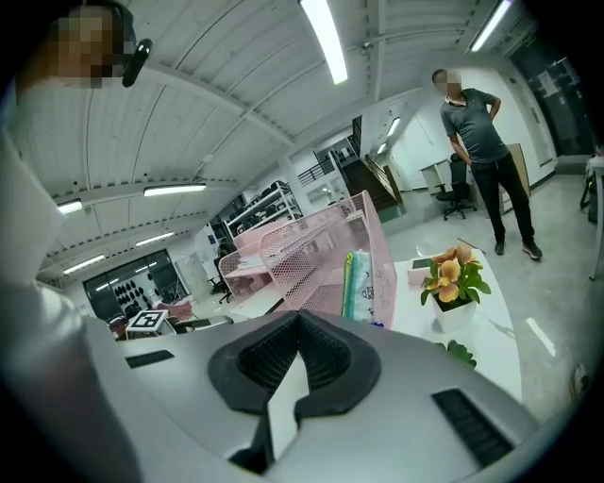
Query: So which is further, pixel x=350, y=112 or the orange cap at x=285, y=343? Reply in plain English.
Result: I can't tell, because I don't see any orange cap.
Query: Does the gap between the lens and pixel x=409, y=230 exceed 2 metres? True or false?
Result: True.
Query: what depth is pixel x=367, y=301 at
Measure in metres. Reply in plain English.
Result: 0.24 metres.
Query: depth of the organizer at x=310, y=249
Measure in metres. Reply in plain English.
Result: Around 0.26 metres.
